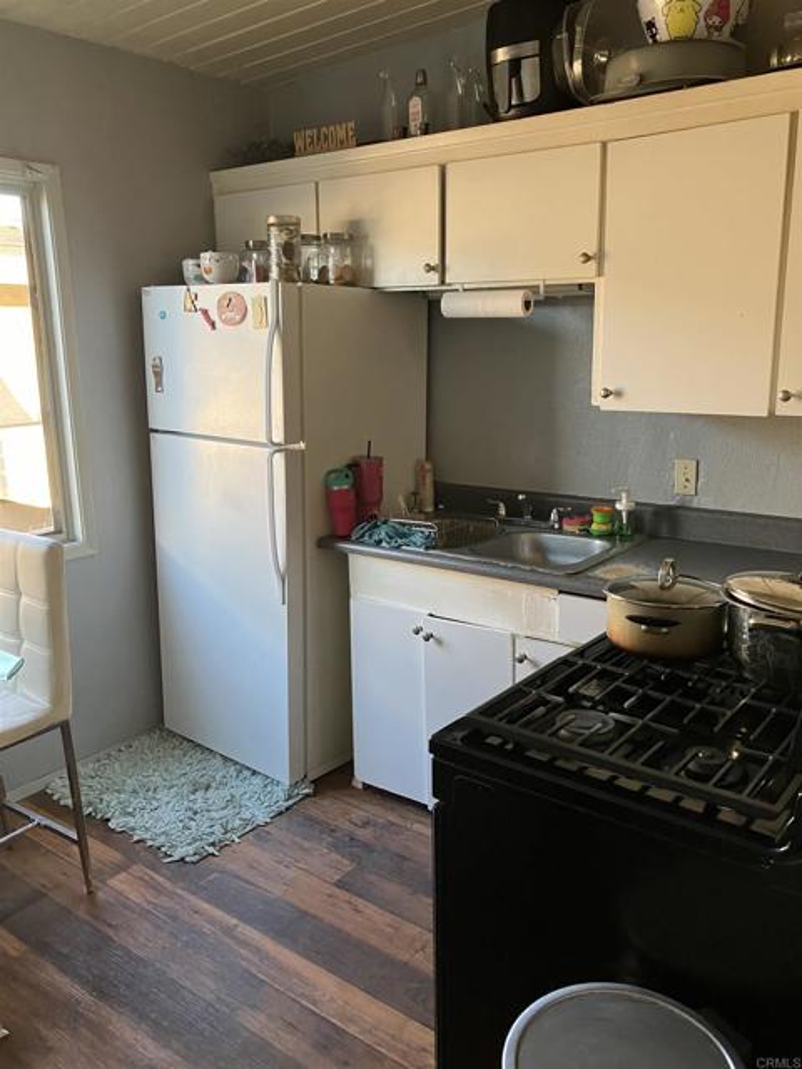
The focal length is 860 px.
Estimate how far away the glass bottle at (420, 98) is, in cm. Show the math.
Opposite edges: (418, 69), (420, 136)
Physical span ≈ 22.1 cm
Apparent span = sqrt((420 - 418)^2 + (136 - 69)^2) = 67 px
Distance = focal length * physical span / apparent span = 860 * 22.1 / 67 = 283.7 cm
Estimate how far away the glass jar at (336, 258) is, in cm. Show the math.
Opposite edges: (338, 231), (338, 285)
Physical span ≈ 17.9 cm
Apparent span = 285 - 231 = 54 px
Distance = focal length * physical span / apparent span = 860 * 17.9 / 54 = 285.1 cm
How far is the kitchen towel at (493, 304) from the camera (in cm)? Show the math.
Opposite edges: (439, 305), (534, 303)
Physical span ≈ 30.0 cm
Apparent span = sqrt((534 - 439)^2 + (305 - 303)^2) = 95 px
Distance = focal length * physical span / apparent span = 860 * 30.0 / 95 = 271.6 cm
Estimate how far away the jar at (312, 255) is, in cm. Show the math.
Opposite edges: (311, 234), (311, 282)
Physical span ≈ 16.0 cm
Apparent span = 282 - 234 = 48 px
Distance = focal length * physical span / apparent span = 860 * 16.0 / 48 = 286.7 cm
